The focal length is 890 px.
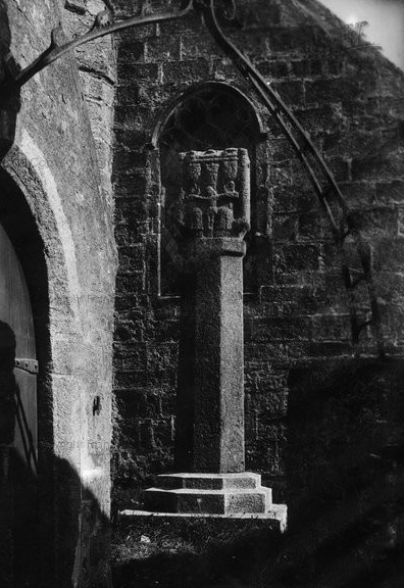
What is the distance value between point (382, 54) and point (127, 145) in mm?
2645

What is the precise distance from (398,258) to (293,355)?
1342mm

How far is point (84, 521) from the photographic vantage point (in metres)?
6.98

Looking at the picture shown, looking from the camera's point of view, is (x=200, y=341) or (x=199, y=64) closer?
(x=200, y=341)

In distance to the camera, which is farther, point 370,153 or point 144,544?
point 370,153

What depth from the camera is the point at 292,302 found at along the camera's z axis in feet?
27.4

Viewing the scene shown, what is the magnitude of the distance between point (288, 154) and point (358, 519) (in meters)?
3.48

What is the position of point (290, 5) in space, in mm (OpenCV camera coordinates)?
(885, -2889, 8925)

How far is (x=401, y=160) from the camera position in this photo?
850 cm

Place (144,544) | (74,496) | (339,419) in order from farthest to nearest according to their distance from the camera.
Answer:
1. (339,419)
2. (74,496)
3. (144,544)

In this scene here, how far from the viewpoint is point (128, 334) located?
27.9ft

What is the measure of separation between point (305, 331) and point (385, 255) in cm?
103

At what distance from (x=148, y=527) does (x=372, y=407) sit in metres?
3.68

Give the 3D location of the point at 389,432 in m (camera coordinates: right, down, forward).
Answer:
(1.63, 1.20, 7.73)

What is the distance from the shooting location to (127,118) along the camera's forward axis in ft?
29.4

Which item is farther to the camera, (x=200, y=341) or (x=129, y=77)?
(x=129, y=77)

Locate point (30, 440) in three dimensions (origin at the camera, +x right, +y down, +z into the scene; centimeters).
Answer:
(-120, 102, 617)

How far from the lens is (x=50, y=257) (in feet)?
21.0

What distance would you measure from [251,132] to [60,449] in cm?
400

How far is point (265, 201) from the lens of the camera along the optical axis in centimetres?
860

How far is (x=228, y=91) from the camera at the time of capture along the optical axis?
890 centimetres

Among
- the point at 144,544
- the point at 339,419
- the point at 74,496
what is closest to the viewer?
the point at 144,544

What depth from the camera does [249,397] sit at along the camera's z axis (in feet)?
26.6
